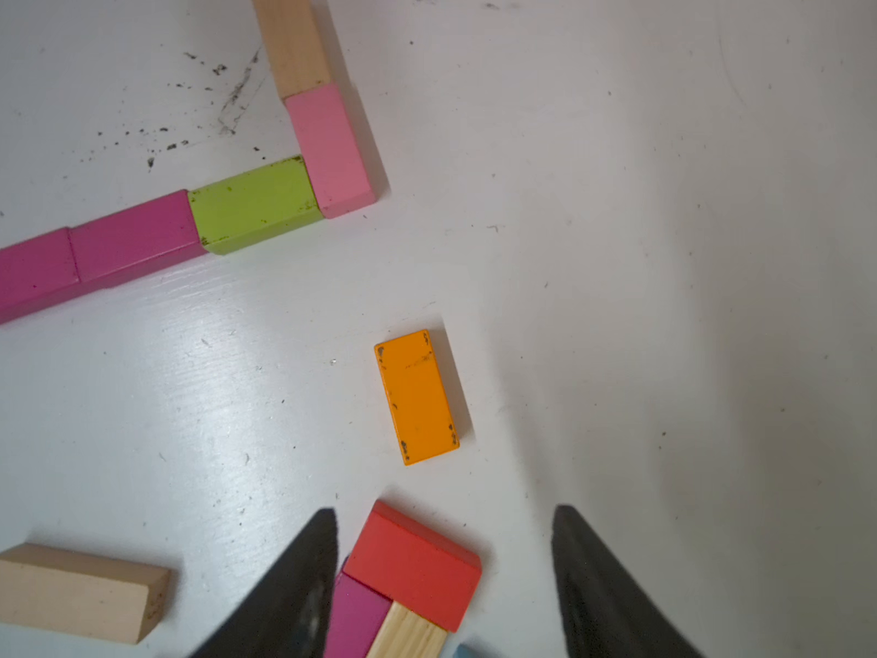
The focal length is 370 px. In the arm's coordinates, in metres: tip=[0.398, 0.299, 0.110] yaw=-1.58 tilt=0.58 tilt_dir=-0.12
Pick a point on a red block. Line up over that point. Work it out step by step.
Red block: pixel (413, 563)
Spot straight below the gripper: (426, 456)
Gap right in the image ≈ -0.006 m
Gap up in the image ≈ -0.047 m
Image right, in the arm's axes = (cos(yaw), sin(yaw)) = (cos(-1.58), sin(-1.58)) = (-0.009, -1.000)
Image up, in the arm's axes = (-sin(yaw), cos(yaw)) = (1.000, -0.009)
Move = gap right × image right + gap up × image up = -0.006 × (-0.009, -1.000) + (-0.047) × (1.000, -0.009) = (-0.047, 0.006) m
New position = tip + move = (0.398, 0.299) + (-0.047, 0.006) = (0.351, 0.305) m
Distance to move = √((-0.047)² + 0.006²) = 0.047 m
Already lined up (within 0.02 m)? 0.047 ≥ 0.02, so no
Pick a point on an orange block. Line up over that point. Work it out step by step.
Orange block: pixel (416, 396)
Spot straight below the gripper: (426, 456)
Gap right in the image ≈ -0.005 m
Gap up in the image ≈ 0.028 m
Image right, in the arm's axes = (cos(yaw), sin(yaw)) = (cos(-1.58), sin(-1.58)) = (-0.009, -1.000)
Image up, in the arm's axes = (-sin(yaw), cos(yaw)) = (1.000, -0.009)
Move = gap right × image right + gap up × image up = -0.005 × (-0.009, -1.000) + 0.028 × (1.000, -0.009) = (0.028, 0.005) m
New position = tip + move = (0.398, 0.299) + (0.028, 0.005) = (0.426, 0.304) m
Distance to move = √(0.028² + 0.005²) = 0.028 m
Already lined up (within 0.02 m)? 0.028 ≥ 0.02, so no
